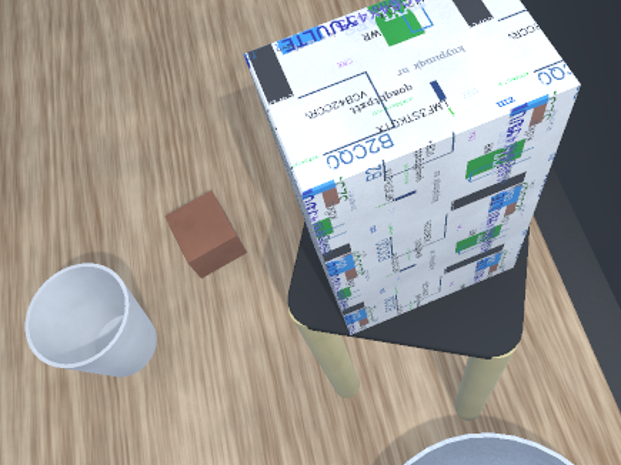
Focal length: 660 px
Of the pair the block at pixel <206, 234> and the box at pixel <417, 137>, the one farther out is the block.
The spot at <223, 86> is at a depth of 72.3 centimetres.
For the cup at pixel <89, 323> versus the spot at <397, 143>, the deeper object is the cup at pixel <89, 323>.
From the look of it, the spot at <84, 368> is 53.0 centimetres from the camera.
Looking through the camera, the spot at <433, 173> is about 22.4 centimetres away.
